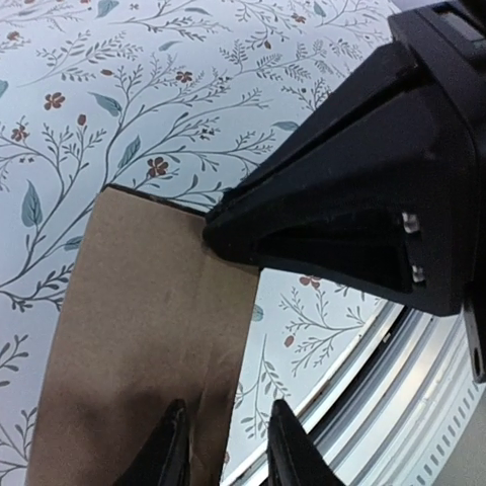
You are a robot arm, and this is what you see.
Question: Is the gap between the fingertips and the cardboard @ (155, 318) smaller than 20 millimetres?
1. Yes 2. No
Answer: 2. No

